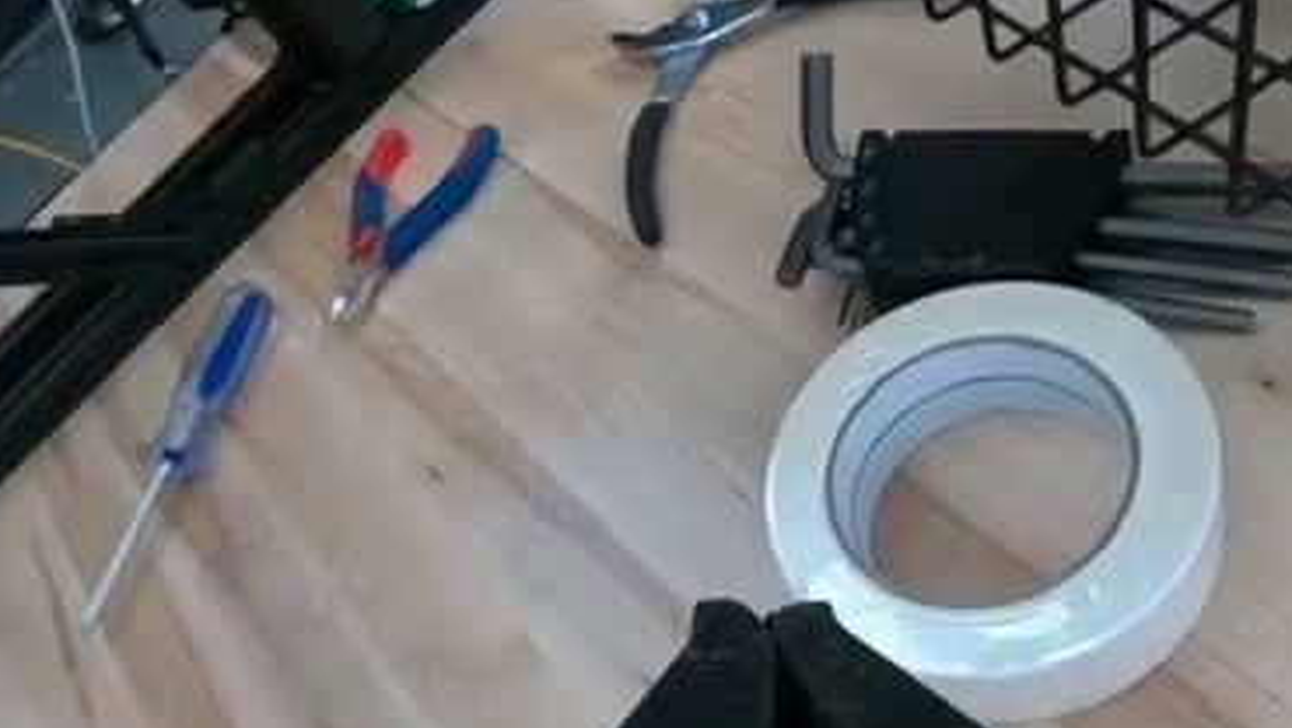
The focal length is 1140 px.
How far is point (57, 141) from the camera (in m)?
2.394
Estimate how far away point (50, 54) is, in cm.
266.1
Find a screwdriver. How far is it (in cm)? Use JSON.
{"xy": [225, 351], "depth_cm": 50.3}
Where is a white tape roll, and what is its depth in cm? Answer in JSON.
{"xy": [996, 348], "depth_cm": 31.4}
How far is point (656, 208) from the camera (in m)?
0.443
